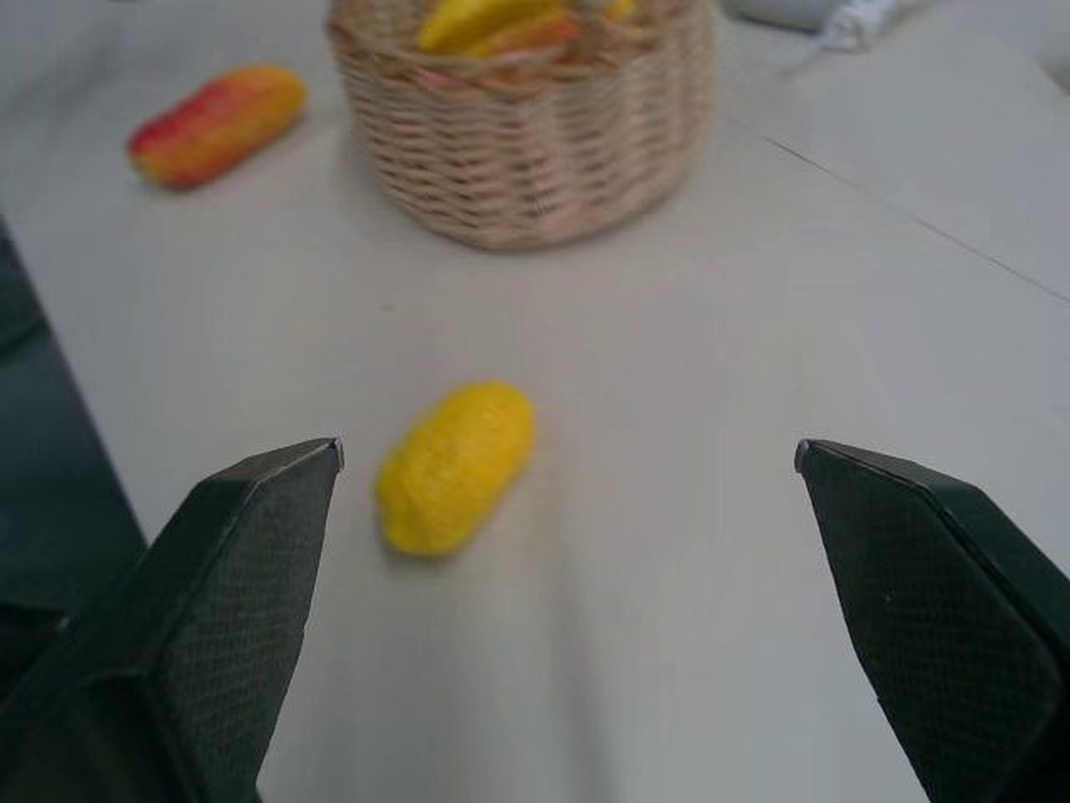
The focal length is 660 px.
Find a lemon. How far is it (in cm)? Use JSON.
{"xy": [452, 462], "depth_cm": 23.8}
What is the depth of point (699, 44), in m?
0.315
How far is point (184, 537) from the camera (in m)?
0.066
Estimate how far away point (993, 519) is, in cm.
6.9
